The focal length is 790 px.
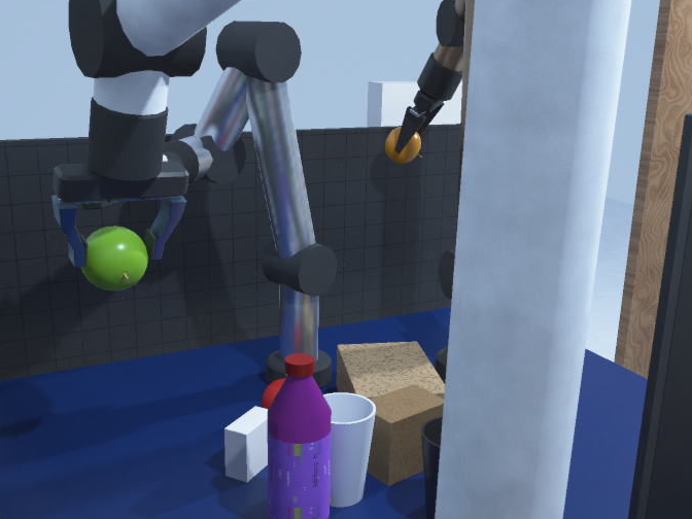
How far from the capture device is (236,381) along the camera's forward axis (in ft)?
3.890

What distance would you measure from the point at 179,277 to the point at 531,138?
3.585 ft

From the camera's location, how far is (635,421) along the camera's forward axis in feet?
3.563

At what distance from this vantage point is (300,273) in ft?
3.591

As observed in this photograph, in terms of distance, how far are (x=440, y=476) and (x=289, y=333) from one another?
2.450 feet

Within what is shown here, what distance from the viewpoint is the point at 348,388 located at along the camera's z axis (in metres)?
1.061

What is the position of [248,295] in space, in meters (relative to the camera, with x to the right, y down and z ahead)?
(-0.175, 0.064, 1.429)

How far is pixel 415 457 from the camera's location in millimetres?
937

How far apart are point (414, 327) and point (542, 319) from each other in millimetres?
1064

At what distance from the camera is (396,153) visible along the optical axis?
53.76 inches

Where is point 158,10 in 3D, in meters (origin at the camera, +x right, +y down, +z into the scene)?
(-0.146, -0.193, 0.618)

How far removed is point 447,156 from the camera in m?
1.547

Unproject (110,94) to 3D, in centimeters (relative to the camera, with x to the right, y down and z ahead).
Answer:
(-21.2, -14.9, 71.8)

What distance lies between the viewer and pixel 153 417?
107.2cm

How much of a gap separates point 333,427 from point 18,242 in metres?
0.657

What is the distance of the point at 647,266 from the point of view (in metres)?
2.070

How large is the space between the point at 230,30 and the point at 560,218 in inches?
29.76
